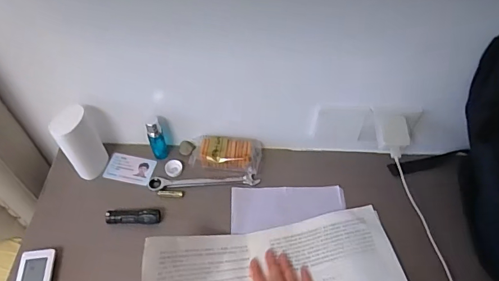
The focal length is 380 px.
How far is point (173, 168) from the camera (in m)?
0.720
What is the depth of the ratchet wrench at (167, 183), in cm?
72.1
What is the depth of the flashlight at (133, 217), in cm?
65.9
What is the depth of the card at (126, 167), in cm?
72.4
